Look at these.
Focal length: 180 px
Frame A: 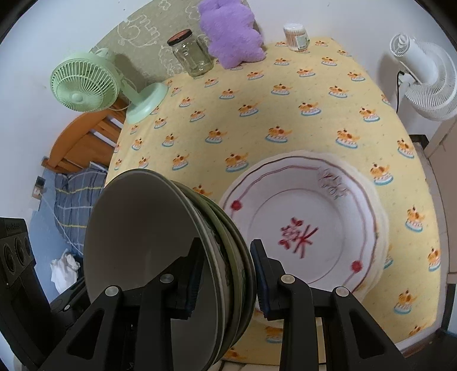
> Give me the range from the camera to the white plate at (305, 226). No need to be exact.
19 cm
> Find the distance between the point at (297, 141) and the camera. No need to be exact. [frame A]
27 cm
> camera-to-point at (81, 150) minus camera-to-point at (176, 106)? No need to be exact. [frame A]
35 cm
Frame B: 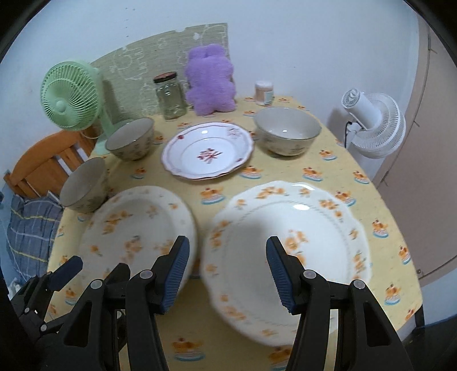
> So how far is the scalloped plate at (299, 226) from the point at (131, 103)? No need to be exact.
62 cm
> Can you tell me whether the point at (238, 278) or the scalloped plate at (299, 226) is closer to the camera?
the point at (238, 278)
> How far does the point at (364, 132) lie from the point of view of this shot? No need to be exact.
49 cm
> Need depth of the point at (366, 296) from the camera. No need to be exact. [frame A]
15 cm
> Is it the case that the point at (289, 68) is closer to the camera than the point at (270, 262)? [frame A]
no
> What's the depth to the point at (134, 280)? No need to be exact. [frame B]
7 cm
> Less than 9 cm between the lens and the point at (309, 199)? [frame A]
no
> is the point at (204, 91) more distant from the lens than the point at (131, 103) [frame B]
no
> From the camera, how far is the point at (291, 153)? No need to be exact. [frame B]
29 cm
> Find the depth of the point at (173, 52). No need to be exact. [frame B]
39 cm
